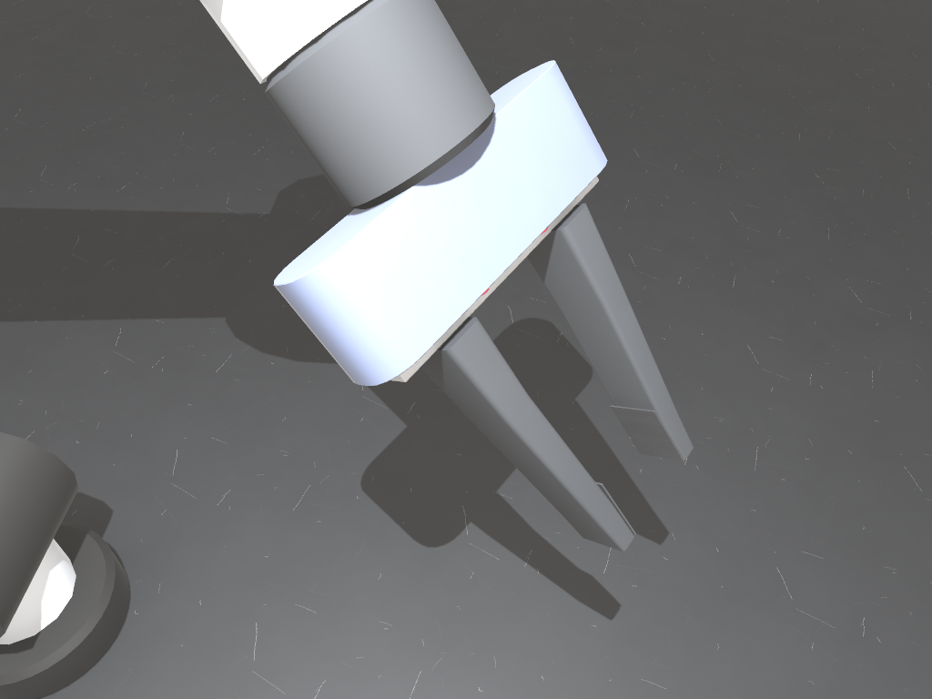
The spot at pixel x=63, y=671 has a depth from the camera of 380 mm.
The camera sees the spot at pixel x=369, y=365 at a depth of 204 mm.
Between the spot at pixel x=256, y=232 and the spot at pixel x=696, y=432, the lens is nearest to the spot at pixel x=696, y=432.
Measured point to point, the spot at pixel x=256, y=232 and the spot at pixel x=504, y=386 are 538 mm apart.
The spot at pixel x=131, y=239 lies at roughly 681 mm from the camera.
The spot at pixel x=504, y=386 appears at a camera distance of 230 mm.
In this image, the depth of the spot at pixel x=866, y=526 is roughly 489 mm.
